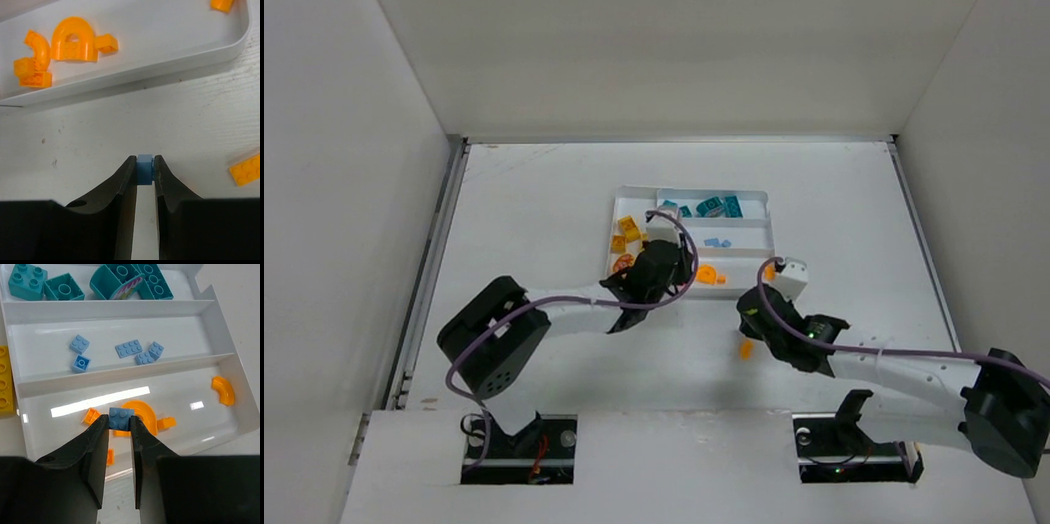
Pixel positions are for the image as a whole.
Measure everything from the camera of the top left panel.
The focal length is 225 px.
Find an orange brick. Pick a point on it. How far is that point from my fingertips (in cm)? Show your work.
Where the fingertips would meet: at (146, 160), depth ≈ 14.9 cm
Orange brick: at (253, 167), depth ≈ 17.4 cm
Ahead = object depth - fingertip depth = 17.4 - 14.9 = 2.5 cm
Right of the fingertips ≈ 8.2 cm
Down from the fingertips ≈ 0.9 cm
Straight-line distance = √(ahead² + right² + down²) = √(2.5² + 8.2² + 0.9²) = 8.6 cm
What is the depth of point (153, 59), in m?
0.199
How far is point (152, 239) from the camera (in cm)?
21.1
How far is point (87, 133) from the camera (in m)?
0.226
